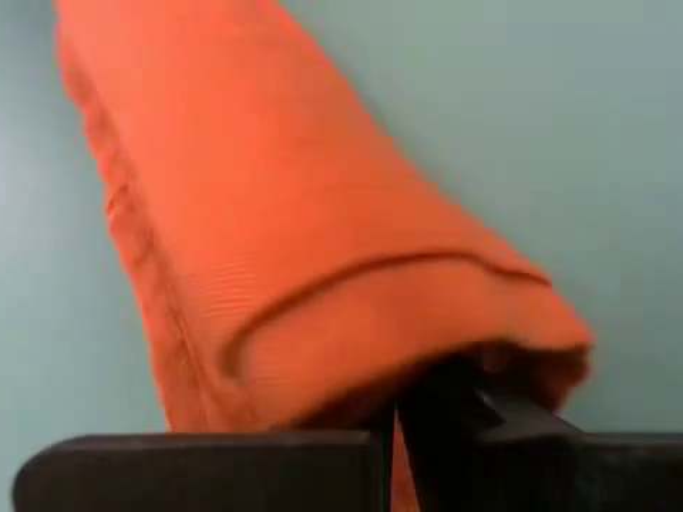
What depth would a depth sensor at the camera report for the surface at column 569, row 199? ~10.1 cm
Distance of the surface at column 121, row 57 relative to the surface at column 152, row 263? ~7.0 cm
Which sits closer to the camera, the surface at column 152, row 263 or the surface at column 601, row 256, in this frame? The surface at column 601, row 256
